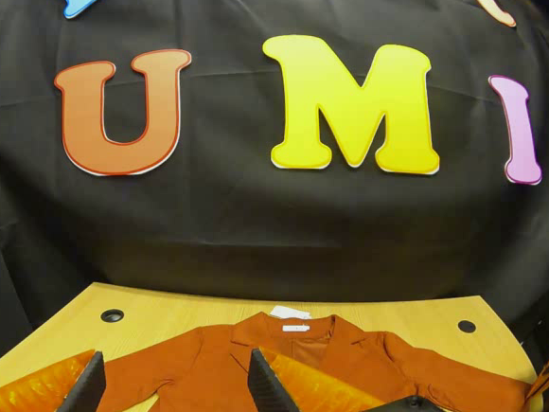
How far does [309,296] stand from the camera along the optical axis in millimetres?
665

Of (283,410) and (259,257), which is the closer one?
(283,410)

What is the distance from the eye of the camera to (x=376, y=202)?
1.887ft

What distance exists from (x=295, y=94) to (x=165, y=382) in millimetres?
599

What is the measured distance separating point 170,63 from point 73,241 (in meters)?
0.532

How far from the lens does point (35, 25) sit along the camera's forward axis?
0.456m

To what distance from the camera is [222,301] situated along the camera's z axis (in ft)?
2.191

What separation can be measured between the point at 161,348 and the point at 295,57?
66.8 cm

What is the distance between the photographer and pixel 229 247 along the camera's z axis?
60.4 cm

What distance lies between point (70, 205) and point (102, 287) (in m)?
0.281

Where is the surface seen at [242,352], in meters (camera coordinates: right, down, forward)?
(-0.041, 0.296, 0.484)

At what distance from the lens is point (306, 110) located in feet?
1.767

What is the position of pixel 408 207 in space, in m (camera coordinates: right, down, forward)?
(0.279, -0.002, 0.582)

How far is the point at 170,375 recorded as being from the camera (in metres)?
0.393

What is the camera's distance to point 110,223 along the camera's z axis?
58.4 cm

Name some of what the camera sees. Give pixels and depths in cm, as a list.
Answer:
- wooden table [391, 324]: 57.4 cm

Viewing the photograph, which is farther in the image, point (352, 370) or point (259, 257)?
point (259, 257)
